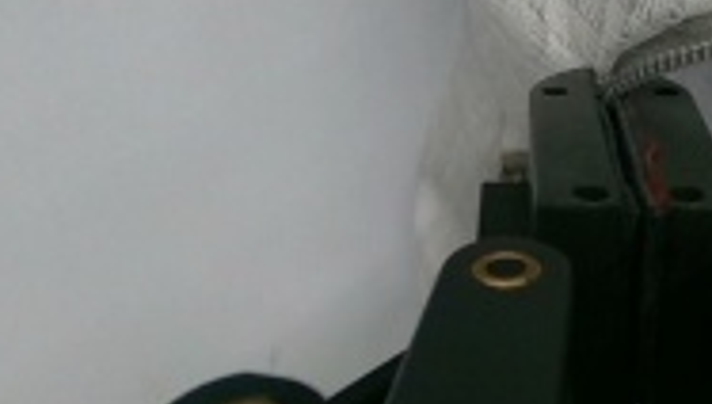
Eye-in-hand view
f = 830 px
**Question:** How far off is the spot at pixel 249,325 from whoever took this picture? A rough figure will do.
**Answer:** around 156 millimetres

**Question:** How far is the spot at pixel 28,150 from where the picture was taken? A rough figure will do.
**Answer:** around 185 millimetres

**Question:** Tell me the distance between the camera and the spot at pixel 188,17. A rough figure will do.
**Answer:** around 195 millimetres

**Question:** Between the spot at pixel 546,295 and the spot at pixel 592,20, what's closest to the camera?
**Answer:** the spot at pixel 546,295

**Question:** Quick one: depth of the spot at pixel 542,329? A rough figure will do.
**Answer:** around 66 millimetres

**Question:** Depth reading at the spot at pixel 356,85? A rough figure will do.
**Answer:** around 176 millimetres

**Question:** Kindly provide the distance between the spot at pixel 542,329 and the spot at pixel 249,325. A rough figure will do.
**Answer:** around 96 millimetres

